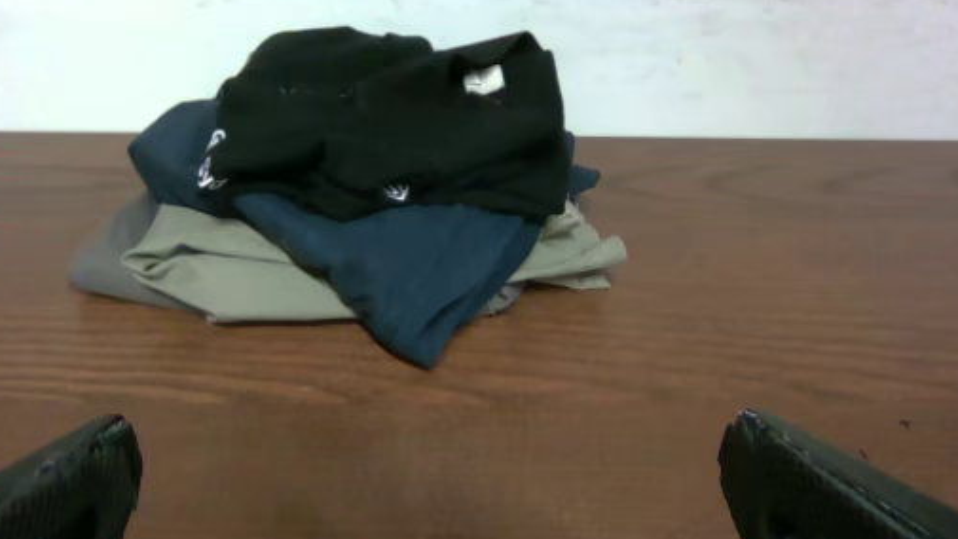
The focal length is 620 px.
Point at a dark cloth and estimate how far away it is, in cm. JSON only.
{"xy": [359, 133], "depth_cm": 35.7}
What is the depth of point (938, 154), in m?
0.611
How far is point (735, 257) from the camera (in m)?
0.444
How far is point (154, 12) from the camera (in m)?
0.554
